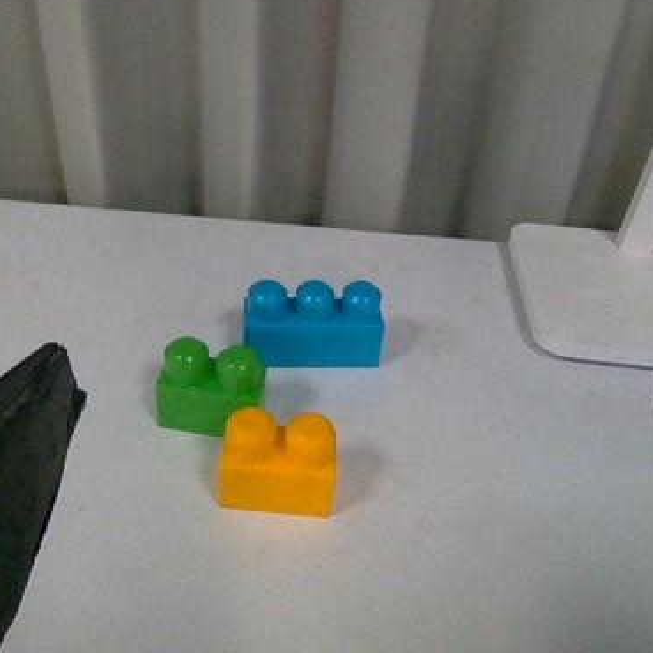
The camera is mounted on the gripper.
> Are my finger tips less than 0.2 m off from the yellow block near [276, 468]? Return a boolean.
False
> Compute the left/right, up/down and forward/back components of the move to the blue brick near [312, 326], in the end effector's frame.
0.004 m right, 0.225 m down, 0.308 m forward
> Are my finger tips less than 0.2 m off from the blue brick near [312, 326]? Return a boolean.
False
